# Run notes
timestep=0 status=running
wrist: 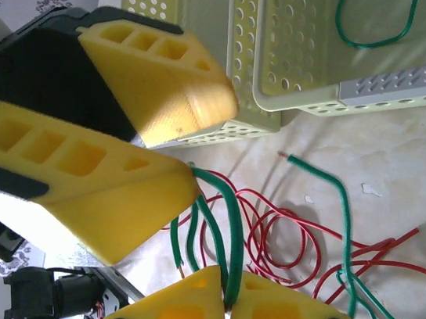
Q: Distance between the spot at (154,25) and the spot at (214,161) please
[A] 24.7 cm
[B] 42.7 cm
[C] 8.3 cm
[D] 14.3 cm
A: A
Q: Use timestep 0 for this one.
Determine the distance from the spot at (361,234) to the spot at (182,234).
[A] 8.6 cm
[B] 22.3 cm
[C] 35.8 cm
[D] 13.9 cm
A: B
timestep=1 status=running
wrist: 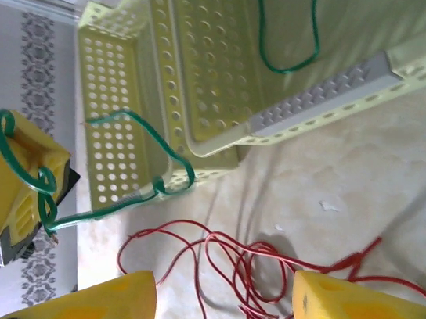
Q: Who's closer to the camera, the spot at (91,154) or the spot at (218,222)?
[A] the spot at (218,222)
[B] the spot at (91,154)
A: A
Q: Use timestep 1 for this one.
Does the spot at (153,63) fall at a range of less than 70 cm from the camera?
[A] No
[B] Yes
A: B
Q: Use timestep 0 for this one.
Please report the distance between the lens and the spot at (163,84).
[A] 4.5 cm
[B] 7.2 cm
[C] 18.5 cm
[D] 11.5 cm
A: D
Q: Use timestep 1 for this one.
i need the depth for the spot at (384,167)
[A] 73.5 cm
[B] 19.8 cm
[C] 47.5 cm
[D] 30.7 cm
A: B
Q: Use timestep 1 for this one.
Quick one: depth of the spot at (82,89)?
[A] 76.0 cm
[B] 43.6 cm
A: B
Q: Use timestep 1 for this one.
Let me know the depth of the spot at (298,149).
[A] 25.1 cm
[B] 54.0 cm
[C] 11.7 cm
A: A
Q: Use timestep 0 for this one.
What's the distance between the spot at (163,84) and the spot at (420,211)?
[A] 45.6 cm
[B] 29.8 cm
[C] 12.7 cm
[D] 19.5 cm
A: D
